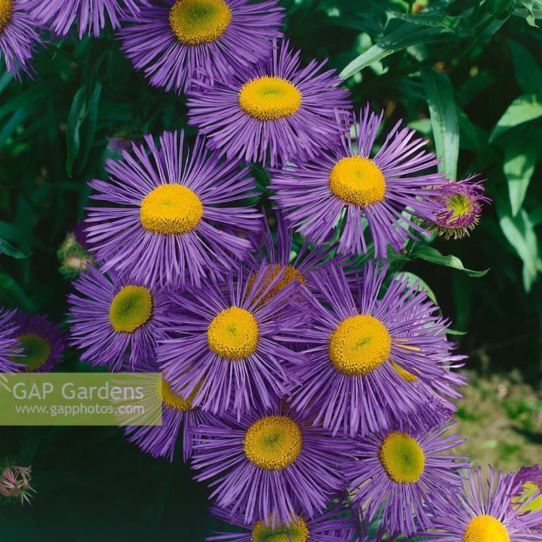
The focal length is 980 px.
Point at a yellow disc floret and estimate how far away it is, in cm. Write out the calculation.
Location: (359, 345)
Endpoints: (334, 366), (383, 324)
Apparent span = √((383 − 334)² + (366 − 324)²) = 65 px
Real span ≈ 1.8 cm
Distance from the camera = focal length × real span / apparent span = 980 × 1.8 / 65 = 27.1 cm
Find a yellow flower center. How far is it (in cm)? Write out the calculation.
Location: (171, 210)
Endpoints: (139, 213), (202, 207)
Apparent span = √((202 − 139)² + (213 − 207)²) = 63 px
Real span ≈ 1.8 cm
Distance from the camera = focal length × real span / apparent span = 980 × 1.8 / 63 = 28.0 cm
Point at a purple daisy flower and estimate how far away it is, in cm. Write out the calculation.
Location: (362, 189)
Endpoints: (278, 205), (438, 174)
Apparent span = √((438 − 278)² + (205 − 174)²) = 163 px
Real span ≈ 4.6 cm
Distance from the camera = focal length × real span / apparent span = 980 × 4.6 / 163 = 27.7 cm
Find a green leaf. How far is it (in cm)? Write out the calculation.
Location: (394, 45)
Endpoints: (339, 75), (440, 29)
Apparent span = √((440 − 339)² + (75 − 29)²) = 111 px
Real span ≈ 3.7 cm
Distance from the camera = focal length × real span / apparent span = 980 × 3.7 / 111 = 32.7 cm
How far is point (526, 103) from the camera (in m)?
0.385
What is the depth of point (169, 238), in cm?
27.4
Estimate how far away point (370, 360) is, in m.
0.264
